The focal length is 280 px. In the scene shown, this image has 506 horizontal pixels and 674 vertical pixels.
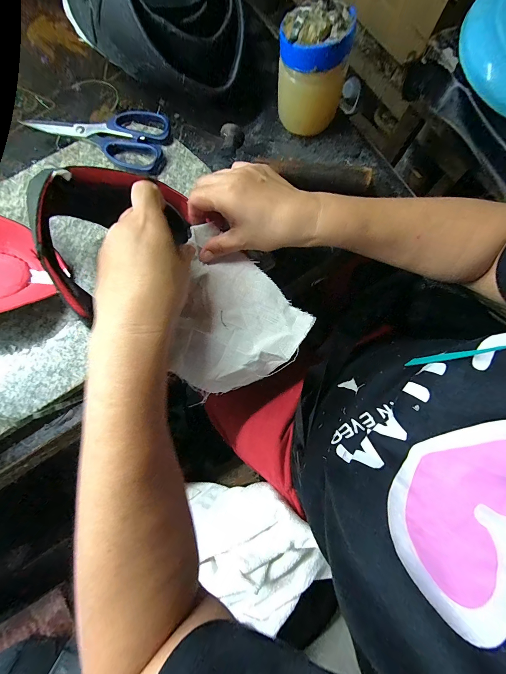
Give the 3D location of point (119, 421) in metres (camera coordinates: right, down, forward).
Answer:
(-0.080, 0.051, 0.165)

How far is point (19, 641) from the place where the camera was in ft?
1.351

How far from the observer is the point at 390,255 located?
28.2cm

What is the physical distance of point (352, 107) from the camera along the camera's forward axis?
95.5 centimetres

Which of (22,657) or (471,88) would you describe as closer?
(22,657)

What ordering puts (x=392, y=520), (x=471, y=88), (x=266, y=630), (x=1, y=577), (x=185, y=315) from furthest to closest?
(x=1, y=577) → (x=471, y=88) → (x=266, y=630) → (x=185, y=315) → (x=392, y=520)

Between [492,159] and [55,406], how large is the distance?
2.483ft

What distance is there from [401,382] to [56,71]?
0.612 metres

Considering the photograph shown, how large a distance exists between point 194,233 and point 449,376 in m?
0.269

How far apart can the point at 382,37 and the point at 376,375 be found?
2.926 feet

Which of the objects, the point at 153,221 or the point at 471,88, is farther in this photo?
the point at 471,88

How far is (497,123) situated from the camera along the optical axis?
1.516 feet

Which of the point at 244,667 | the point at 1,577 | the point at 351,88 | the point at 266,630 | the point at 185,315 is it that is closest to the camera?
the point at 244,667

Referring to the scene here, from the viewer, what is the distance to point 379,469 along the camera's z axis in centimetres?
21.9

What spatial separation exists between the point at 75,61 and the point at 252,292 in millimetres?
446

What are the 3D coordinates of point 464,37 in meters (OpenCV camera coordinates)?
(0.354, -0.500, 0.460)

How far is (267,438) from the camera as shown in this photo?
1.422ft

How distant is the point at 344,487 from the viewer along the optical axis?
0.226 m

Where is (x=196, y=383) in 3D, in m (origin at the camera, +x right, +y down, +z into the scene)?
(-0.046, 0.038, 0.224)

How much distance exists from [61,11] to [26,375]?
0.539 metres

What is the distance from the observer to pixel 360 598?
173 mm

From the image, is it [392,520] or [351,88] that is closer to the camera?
[392,520]

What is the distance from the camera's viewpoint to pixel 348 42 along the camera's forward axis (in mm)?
268
